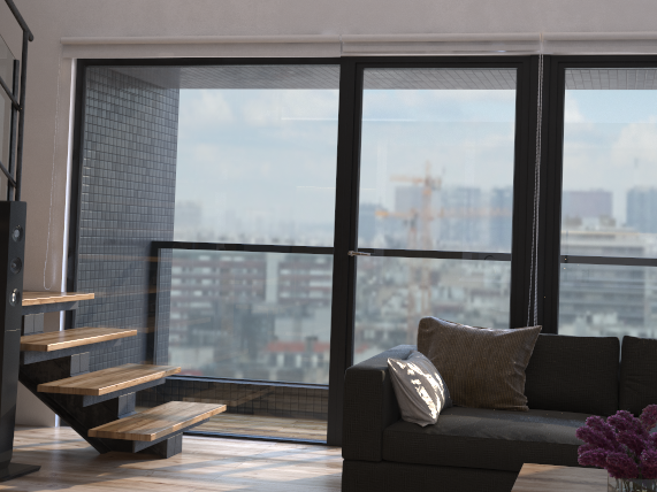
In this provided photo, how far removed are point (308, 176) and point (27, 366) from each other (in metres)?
1.72

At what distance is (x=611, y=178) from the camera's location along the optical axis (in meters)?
5.02

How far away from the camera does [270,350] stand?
5.50m

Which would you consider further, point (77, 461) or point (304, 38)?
point (304, 38)

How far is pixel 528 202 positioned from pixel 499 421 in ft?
4.66

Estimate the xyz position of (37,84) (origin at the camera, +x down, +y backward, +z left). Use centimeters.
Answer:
(-91, -582, 163)

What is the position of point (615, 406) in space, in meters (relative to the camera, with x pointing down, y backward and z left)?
(0.71, -4.44, -1.26)

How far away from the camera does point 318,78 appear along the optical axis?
5.43 meters

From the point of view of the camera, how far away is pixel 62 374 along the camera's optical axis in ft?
17.3

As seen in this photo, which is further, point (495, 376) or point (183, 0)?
point (183, 0)

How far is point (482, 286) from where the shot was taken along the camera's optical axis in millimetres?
5202

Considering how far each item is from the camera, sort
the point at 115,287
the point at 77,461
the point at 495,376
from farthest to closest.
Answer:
the point at 115,287
the point at 77,461
the point at 495,376

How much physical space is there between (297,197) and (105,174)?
1.13 metres

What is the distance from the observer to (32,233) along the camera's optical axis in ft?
19.1

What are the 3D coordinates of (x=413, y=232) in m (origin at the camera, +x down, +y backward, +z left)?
(-0.07, -5.30, -0.44)

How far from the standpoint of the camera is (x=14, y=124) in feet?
15.7

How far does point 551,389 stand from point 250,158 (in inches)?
81.7

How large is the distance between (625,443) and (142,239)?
3604mm

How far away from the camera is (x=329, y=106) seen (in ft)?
17.8

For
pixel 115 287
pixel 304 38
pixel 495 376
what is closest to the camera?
pixel 495 376

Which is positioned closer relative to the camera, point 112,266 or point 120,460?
point 120,460

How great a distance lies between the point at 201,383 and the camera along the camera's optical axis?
5.61 meters

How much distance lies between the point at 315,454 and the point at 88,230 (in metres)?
1.82
